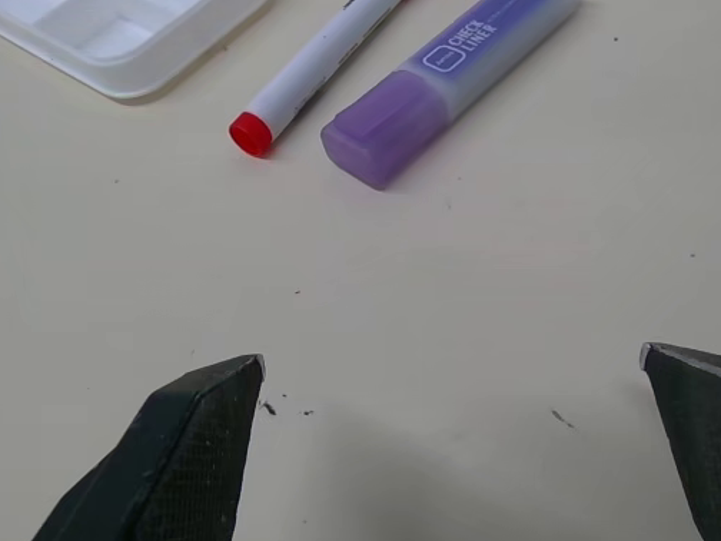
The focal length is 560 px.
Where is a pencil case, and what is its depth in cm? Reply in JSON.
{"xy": [106, 16], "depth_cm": 23.6}
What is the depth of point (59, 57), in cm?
22.0
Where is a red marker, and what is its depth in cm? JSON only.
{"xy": [319, 70], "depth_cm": 19.9}
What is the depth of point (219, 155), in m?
0.194
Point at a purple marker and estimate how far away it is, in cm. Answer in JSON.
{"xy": [449, 70], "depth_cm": 18.2}
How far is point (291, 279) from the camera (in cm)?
16.2
